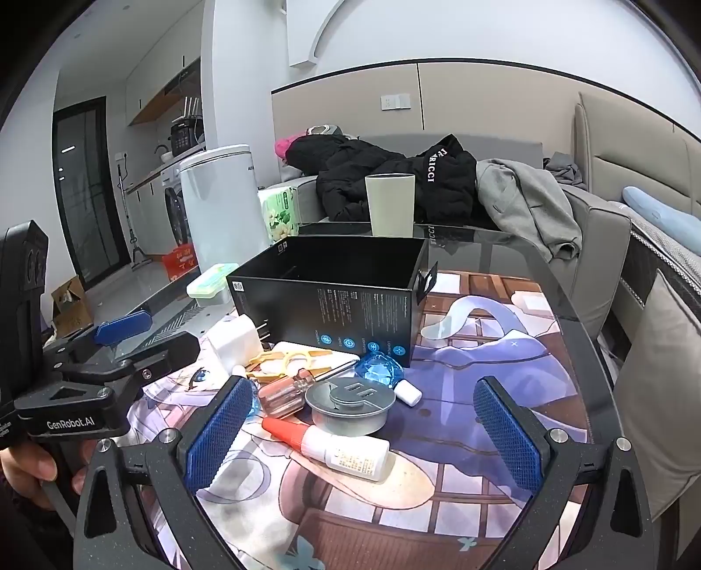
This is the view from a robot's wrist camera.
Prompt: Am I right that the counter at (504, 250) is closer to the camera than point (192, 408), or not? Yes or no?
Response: No.

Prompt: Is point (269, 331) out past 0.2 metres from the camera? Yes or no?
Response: Yes.

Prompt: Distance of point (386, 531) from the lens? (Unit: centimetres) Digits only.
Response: 10.7

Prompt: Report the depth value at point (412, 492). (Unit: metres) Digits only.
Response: 0.127

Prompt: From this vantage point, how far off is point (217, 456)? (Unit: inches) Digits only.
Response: 2.8

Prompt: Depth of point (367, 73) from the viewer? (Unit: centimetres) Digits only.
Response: 115.1

